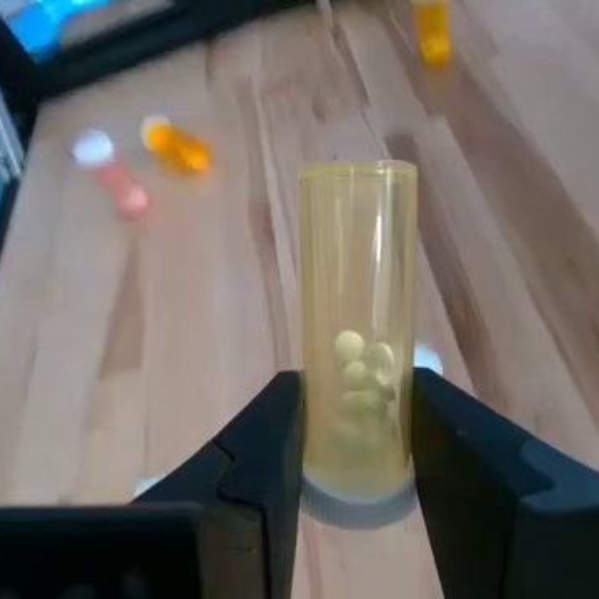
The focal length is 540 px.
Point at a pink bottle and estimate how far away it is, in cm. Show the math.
Location: (99, 160)
Edge pixels: (82, 134), (138, 216)
Apparent size = √((138 - 82)² + (216 - 134)²) = 99 px
Real size ≈ 6.9 cm
Distance = focal length · real size / apparent size = 540 · 6.9 / 99 = 37.6 cm
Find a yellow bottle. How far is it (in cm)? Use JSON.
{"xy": [183, 152], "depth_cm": 42.0}
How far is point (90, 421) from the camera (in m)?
0.32
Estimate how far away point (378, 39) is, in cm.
44.9
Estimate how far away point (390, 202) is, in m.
0.10
